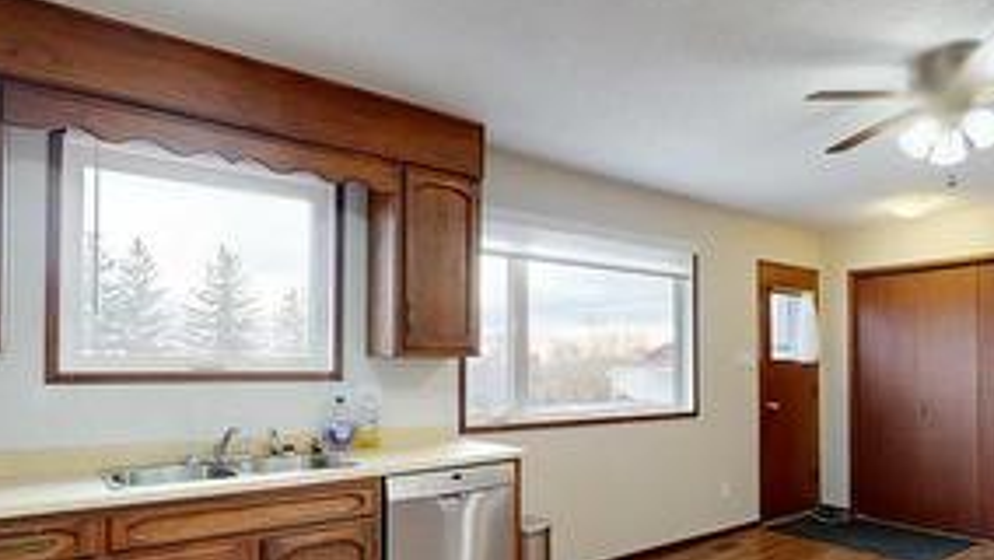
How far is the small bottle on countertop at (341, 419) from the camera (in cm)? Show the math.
Opposite edges: (345, 393), (334, 452)
Real span ≈ 24.9 cm
Span in pixels = √((345 − 334)² + (452 − 393)²) = 60 px
Focal length ≈ 710 px
Depth = focal length × real span / span in pixels = 710 × 24.9 / 60 = 294.6 cm
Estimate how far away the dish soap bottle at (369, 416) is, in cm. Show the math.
Opposite edges: (370, 390), (368, 450)
Real span ≈ 26.4 cm
Span in pixels = √((370 − 368)² + (450 − 390)²) = 60 px
Depth = focal length × real span / span in pixels = 710 × 26.4 / 60 = 312.4 cm
